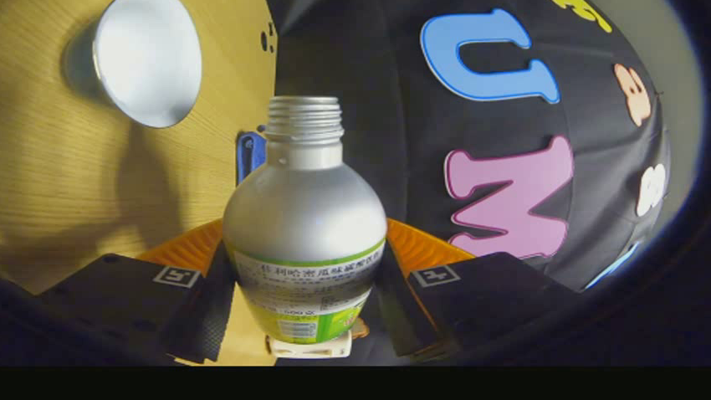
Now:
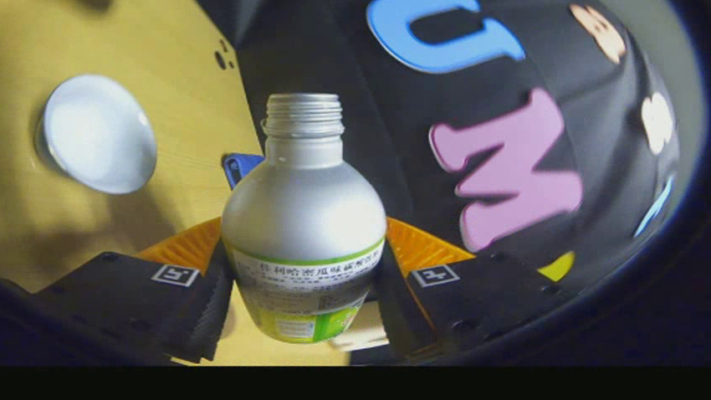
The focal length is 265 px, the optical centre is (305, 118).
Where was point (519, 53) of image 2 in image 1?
[553, 98]
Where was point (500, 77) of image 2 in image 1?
[529, 117]
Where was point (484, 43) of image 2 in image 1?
[525, 81]
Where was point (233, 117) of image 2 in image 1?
[259, 97]
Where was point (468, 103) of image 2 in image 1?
[491, 135]
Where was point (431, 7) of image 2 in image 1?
[484, 37]
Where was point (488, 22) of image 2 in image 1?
[535, 62]
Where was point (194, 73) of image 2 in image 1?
[239, 44]
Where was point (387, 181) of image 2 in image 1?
[392, 189]
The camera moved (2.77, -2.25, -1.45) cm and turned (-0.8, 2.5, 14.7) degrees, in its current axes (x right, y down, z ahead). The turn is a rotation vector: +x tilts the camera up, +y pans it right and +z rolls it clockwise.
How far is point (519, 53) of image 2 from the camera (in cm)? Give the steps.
Same point in image 1: (553, 98)
Lens distortion: too large to triangulate
Estimated depth ≈ 44.9 cm
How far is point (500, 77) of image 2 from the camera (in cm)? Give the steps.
Same point in image 1: (529, 117)
Lens distortion: too large to triangulate
Estimated depth ≈ 46.6 cm
